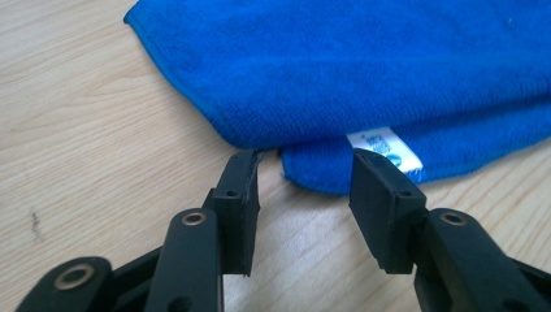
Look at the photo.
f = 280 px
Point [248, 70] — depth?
about 145 millimeters

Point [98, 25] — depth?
about 195 millimeters

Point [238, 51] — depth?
about 164 millimeters

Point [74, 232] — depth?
about 118 millimeters

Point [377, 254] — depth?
about 77 millimeters

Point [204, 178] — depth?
about 128 millimeters

